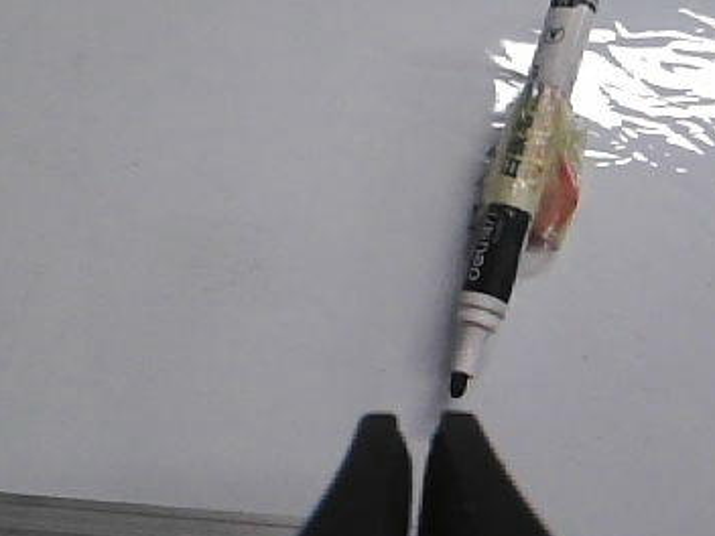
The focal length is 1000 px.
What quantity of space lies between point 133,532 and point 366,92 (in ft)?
0.495

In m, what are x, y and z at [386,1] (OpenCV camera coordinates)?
(0.010, -0.092, 0.338)

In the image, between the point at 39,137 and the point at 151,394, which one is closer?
the point at 151,394

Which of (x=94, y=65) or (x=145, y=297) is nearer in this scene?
(x=145, y=297)

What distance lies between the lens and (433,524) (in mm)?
97

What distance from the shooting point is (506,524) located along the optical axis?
0.089 meters

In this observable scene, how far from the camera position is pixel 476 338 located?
284 mm

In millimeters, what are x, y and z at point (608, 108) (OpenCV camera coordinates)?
(83, -53, 325)

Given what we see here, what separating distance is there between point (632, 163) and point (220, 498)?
16.3 cm

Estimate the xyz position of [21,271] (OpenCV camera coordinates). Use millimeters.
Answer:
(-101, 0, 311)

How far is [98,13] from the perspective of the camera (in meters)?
0.339

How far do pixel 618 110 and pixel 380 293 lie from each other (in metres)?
0.101

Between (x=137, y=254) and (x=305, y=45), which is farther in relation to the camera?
(x=305, y=45)

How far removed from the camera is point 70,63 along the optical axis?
1.092ft

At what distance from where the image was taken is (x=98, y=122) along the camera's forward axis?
326 mm

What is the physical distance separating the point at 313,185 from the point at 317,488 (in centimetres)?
9.3

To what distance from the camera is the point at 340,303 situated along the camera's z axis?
307 millimetres

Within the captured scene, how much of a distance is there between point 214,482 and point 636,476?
0.396ft

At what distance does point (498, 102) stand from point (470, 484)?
9.66 inches

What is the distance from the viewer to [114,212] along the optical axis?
317mm

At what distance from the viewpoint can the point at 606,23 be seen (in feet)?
1.098
